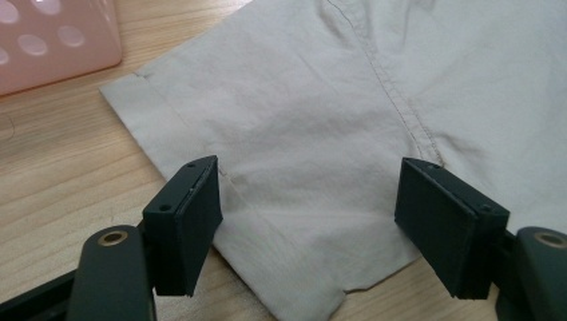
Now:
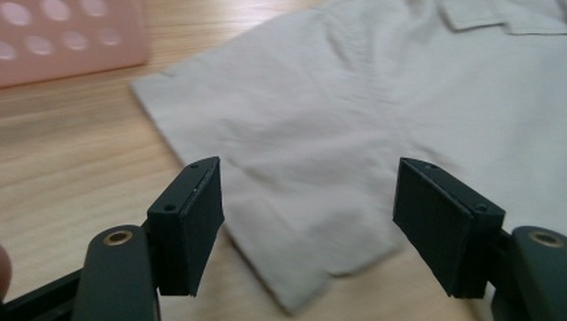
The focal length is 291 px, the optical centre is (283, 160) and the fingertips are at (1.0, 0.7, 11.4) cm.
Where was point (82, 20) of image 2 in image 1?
[35, 21]
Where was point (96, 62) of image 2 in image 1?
[62, 67]
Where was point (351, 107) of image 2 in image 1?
[351, 91]
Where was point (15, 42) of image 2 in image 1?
out of view
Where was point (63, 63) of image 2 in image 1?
[24, 72]
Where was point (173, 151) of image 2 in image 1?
[152, 162]
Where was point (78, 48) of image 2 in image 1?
[37, 54]
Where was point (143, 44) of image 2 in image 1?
[116, 43]
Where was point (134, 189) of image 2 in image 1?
[113, 209]
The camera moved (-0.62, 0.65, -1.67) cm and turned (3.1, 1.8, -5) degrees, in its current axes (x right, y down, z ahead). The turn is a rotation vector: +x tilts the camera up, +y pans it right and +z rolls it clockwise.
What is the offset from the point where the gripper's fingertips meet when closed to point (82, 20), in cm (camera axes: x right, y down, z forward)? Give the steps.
Match in image 1: (35, 21)
Lens distortion: small
Without the rotation = (35, 21) rotated by (-3.1, -1.8, 5) degrees = (38, 15)
Disparity in x = 38 - 82 = -44 px
Pixels from centre = 38 - 283 = -245 px
Depth = (focal length * move right - pixels from centre * move ahead) / disparity = (291 * (-0.62) - (-245) * (-1.67)) / (-44) = (-180.42 - 409.15) / (-44) = -589.57 / (-44) = 13.4 cm
Right of the camera: about -9.4 cm
Down from the camera: about -6.5 cm
Offset = (right, down, depth) - fingertips = (-9.4, -6.5, 13.4) - (1.0, 0.7, 11.4) = (-10.4, -7.2, 2.0) cm
Would the fingertips close on that exact spot? no
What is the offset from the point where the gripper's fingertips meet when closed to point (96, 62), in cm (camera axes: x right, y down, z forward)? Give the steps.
Match in image 1: (62, 67)
Lens distortion: small
Without the rotation = (62, 67) rotated by (-3.1, -1.8, 5) degrees = (60, 63)
Disparity in x = 60 - 96 = -36 px
Pixels from centre = 60 - 283 = -223 px
Depth = (focal length * move right - pixels from centre * move ahead) / disparity = (291 * (-0.62) - (-223) * (-1.67)) / (-36) = (-180.42 - 372.41) / (-36) = -552.83 / (-36) = 15.4 cm
Right of the camera = (x - centre x) * depth / focal length = (96 - 283) * 15.4 / 291 = -9.9 cm
Down from the camera = (y - centre y) * depth / focal length = (62 - 160) * 15.4 / 291 = -5.2 cm
Offset = (right, down, depth) - fingertips = (-9.9, -5.2, 15.4) - (1.0, 0.7, 11.4) = (-10.9, -5.9, 4.0) cm
Would the fingertips close on that exact spot? no
